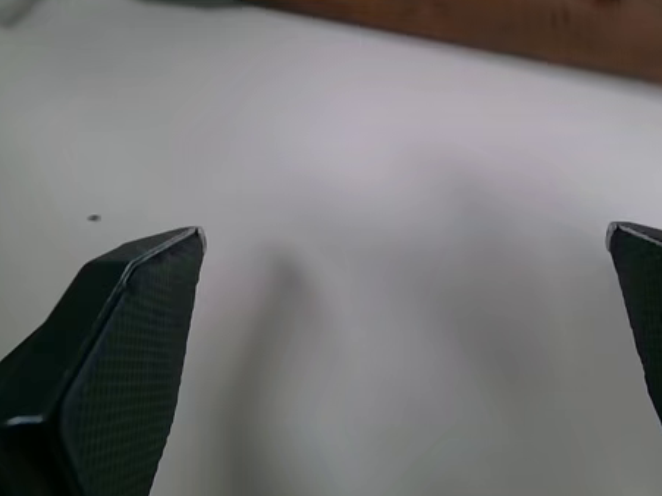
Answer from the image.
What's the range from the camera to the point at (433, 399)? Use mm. About 124 mm.
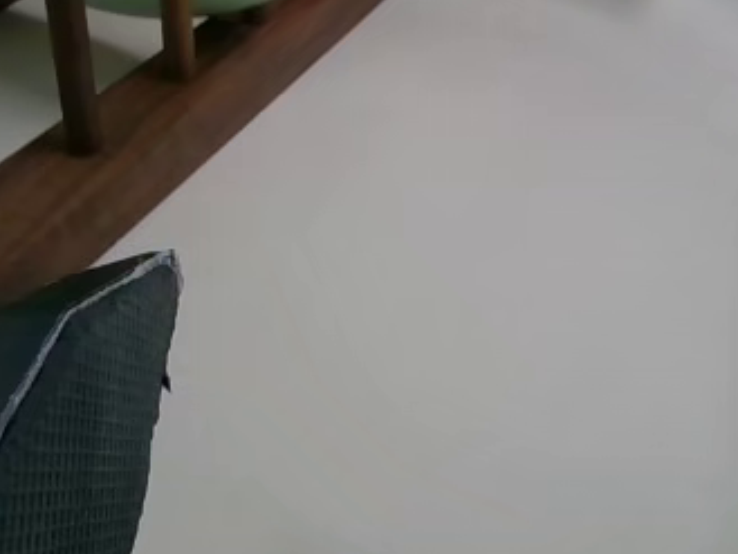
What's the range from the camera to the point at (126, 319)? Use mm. About 88 mm.
